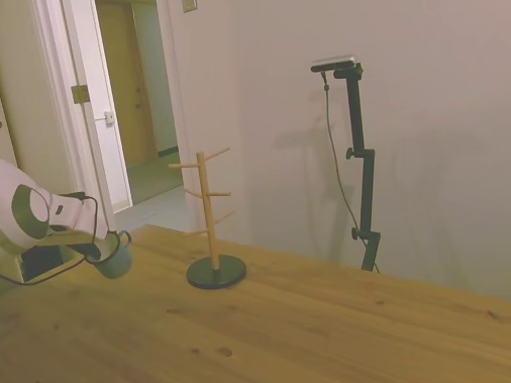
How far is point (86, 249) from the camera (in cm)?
88.2
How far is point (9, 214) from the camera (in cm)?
64.0
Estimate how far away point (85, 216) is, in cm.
78.9
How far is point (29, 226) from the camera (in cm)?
65.1
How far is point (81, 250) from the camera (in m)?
0.89
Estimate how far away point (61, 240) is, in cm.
84.5
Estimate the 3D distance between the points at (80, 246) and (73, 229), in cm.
12.1
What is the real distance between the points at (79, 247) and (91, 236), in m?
0.09
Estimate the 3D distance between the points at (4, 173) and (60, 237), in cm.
20.6
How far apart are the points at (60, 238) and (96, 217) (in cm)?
10.6
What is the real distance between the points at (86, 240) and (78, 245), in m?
0.06
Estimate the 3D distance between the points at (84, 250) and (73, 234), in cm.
8.7
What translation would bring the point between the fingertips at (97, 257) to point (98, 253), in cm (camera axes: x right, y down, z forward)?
0.5, -1.2, -1.1
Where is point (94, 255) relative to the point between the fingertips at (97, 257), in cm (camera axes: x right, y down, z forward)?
0.1, -1.0, -2.8
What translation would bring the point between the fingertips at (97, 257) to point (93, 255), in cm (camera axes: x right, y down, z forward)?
0.0, -1.1, -3.2
